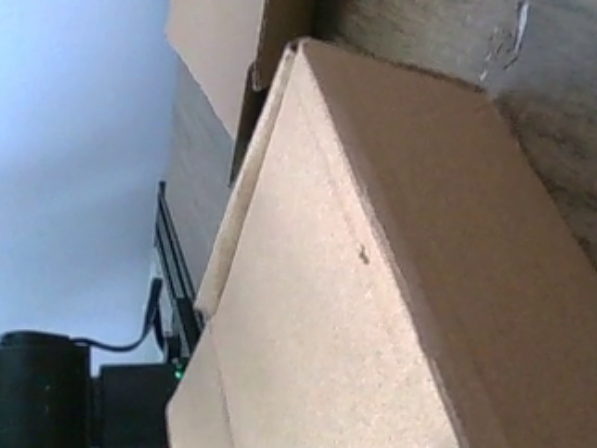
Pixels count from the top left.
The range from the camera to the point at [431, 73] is 0.17 metres.
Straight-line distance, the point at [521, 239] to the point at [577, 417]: 0.04 metres.
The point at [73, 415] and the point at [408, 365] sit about 0.39 metres from each other.
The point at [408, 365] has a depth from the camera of 0.10 metres.
